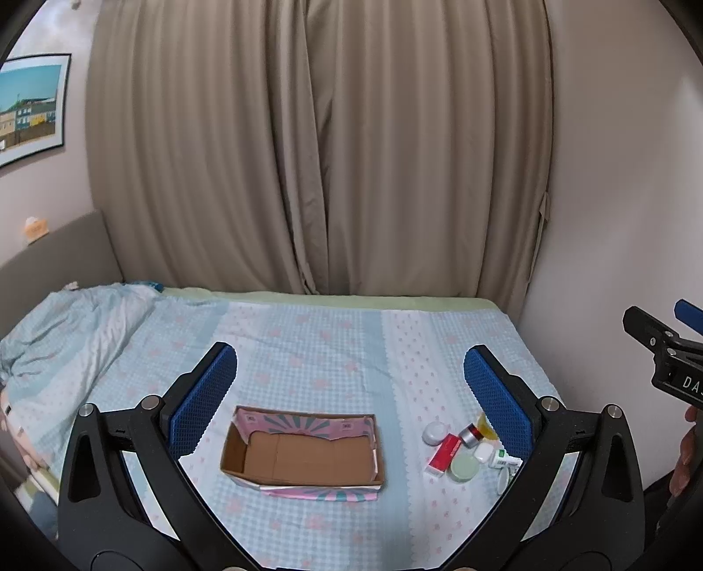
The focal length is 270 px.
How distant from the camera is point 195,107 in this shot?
2.592 ft

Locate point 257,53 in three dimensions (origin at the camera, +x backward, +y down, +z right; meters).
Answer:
(-0.711, -0.792, -0.349)

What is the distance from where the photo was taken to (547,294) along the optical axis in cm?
88.2

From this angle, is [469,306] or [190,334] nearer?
[190,334]

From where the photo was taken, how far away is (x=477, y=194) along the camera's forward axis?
931 mm

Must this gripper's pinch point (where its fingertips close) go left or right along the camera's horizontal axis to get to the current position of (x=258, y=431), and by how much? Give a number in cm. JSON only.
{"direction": "left", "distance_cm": 23.3}

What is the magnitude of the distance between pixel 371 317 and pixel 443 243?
39.4cm

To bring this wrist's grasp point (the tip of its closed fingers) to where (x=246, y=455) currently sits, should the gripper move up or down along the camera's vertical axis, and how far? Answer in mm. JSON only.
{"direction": "down", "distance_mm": 400}

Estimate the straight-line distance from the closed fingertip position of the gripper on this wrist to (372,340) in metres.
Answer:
0.781

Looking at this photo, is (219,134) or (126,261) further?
(126,261)

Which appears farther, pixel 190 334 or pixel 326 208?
pixel 326 208

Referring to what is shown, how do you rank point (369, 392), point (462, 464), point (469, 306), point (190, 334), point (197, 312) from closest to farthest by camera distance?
point (462, 464)
point (369, 392)
point (190, 334)
point (197, 312)
point (469, 306)

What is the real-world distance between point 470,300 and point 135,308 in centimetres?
144.0

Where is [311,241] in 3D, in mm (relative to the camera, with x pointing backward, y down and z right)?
(-1090, -114, -167)

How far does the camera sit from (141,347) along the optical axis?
73.4 cm

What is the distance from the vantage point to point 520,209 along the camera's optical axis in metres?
0.951

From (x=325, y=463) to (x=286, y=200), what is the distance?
2.846ft

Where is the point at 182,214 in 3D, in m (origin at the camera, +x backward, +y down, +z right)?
(-1.000, -0.242, -0.748)

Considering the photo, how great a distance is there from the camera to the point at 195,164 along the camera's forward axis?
0.896 metres

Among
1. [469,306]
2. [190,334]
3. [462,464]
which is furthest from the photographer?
[469,306]

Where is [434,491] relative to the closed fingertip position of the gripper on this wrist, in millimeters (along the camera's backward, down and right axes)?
(-293, 450, 178)

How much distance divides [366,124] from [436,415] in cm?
95.9

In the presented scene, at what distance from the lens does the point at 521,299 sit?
103.7cm

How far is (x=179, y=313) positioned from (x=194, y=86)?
928mm

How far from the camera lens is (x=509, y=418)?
0.225ft

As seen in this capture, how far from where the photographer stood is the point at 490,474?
17.11 inches

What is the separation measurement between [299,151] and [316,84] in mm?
272
